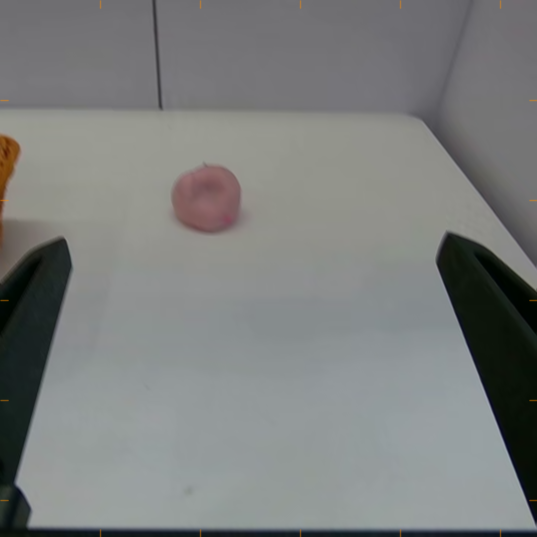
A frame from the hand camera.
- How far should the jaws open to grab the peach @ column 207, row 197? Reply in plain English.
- That'd be about 6.8 cm.
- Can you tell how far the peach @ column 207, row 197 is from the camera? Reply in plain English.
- 45.0 cm.
